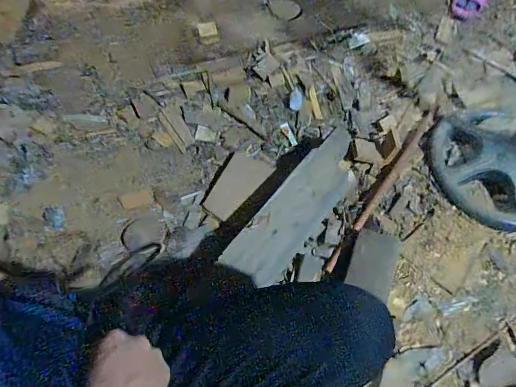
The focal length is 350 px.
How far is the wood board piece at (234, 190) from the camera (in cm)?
89.6
